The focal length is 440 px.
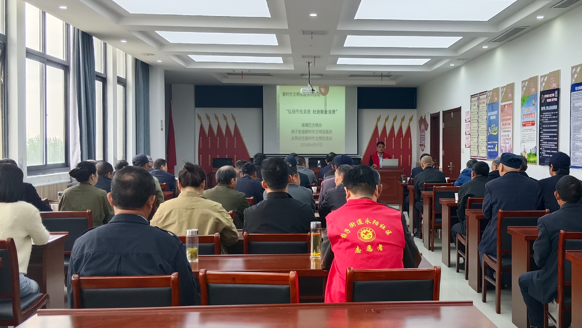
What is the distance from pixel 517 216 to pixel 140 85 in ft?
23.9

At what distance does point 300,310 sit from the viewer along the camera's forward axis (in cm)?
143

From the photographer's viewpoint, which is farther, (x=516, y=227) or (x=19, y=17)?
(x=19, y=17)

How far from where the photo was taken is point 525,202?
368 centimetres

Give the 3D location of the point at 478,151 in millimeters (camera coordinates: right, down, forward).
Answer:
(3371, -221, 7941)

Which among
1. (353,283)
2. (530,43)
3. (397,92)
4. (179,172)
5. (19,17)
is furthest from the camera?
(397,92)

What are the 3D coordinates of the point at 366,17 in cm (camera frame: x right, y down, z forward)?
(101, -195, 589)

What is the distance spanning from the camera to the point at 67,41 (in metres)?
6.32

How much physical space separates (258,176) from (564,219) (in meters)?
5.10

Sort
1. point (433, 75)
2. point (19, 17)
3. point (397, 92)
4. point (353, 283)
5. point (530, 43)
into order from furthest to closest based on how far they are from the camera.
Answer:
point (397, 92) > point (433, 75) > point (530, 43) > point (19, 17) > point (353, 283)

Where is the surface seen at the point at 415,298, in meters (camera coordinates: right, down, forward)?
(0.48, 0.51, 1.69)

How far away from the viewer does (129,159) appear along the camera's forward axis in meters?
8.41

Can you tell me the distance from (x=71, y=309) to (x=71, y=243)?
7.49 ft

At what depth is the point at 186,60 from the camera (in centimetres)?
891

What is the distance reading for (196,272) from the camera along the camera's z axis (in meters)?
2.08

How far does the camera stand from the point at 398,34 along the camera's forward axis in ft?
20.5

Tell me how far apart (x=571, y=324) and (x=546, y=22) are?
4.60 m

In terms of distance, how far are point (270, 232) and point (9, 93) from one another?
4.01m

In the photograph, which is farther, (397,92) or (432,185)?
(397,92)

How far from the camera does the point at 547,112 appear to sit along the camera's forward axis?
5.68 metres

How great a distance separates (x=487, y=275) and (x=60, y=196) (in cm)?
409

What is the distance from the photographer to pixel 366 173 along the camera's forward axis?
2086 millimetres

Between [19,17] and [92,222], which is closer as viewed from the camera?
[92,222]
